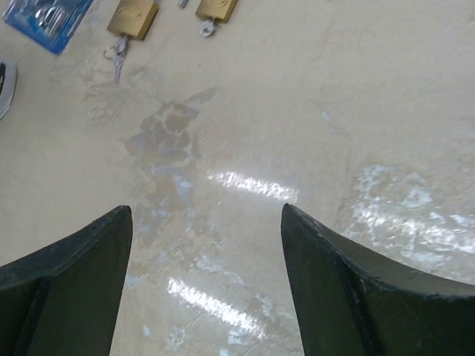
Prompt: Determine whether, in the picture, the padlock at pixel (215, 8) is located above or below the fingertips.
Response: Above

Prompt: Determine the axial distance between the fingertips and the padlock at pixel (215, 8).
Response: 26.3 cm

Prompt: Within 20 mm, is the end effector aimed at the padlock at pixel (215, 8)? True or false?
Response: False

